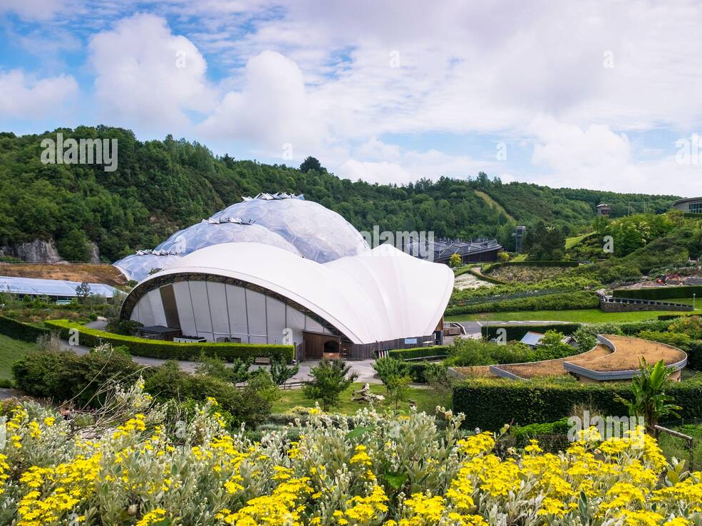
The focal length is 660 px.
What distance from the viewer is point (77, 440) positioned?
795 cm

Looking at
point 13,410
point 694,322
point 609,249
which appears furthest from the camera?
point 609,249

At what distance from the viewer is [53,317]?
42369mm

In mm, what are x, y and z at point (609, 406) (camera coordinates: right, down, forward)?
(6524, 3632, 16234)

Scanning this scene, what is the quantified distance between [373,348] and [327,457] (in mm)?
27390

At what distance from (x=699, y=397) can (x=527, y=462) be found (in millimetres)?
12657

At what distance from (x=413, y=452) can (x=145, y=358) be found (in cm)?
2665

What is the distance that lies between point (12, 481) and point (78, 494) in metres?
1.33

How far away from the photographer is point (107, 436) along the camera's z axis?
7.82 metres

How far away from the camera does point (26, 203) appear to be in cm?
7096

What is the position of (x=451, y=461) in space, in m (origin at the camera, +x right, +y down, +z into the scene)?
(1.03, 2.03, 6.67)

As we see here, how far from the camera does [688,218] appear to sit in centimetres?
7617

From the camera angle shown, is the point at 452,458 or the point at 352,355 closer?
the point at 452,458

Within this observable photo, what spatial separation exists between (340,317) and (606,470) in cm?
2748

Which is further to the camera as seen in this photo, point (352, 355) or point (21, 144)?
point (21, 144)

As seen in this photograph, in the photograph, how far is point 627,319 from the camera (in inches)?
1516

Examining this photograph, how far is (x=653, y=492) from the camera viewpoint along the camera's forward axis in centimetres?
619

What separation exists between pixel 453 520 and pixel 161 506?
8.68ft

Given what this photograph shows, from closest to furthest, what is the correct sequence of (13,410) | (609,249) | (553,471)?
(553,471)
(13,410)
(609,249)

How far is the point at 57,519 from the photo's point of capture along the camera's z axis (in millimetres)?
5513

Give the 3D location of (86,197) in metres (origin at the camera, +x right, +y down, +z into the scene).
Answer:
(-30.66, -7.59, 79.58)

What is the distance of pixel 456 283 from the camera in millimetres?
66521

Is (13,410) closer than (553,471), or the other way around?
(553,471)
